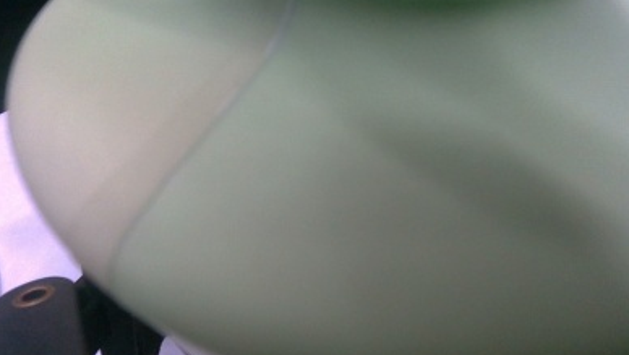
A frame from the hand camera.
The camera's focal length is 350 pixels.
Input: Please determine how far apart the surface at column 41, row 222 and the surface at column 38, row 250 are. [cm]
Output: My estimate is 2.5 centimeters.
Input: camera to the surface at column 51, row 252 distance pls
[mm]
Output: Roughly 258 millimeters.
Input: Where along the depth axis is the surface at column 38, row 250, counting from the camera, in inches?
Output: Its depth is about 10.2 inches.
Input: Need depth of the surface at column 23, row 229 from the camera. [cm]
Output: 26.8 centimeters, roughly.
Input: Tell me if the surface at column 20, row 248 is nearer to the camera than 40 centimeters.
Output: Yes.
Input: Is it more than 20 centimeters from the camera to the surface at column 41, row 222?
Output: Yes.
